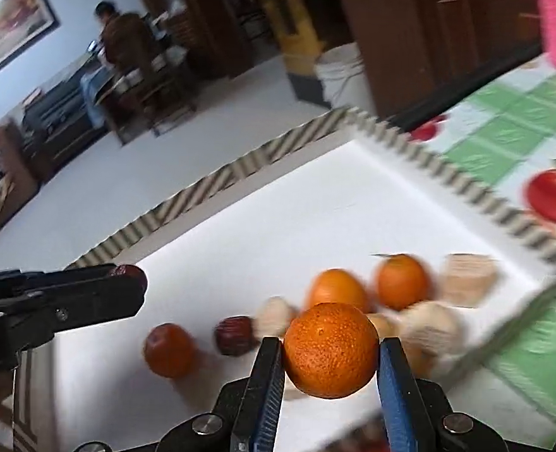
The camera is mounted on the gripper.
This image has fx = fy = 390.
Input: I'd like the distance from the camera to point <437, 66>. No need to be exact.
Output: about 1.33 meters
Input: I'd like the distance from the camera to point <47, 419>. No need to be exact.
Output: about 0.23 meters
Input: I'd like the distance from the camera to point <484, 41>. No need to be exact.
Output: about 1.19 meters
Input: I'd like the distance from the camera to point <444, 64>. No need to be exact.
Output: about 1.31 meters
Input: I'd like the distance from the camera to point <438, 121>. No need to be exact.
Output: about 0.33 meters
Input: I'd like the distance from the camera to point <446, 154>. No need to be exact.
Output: about 0.30 meters
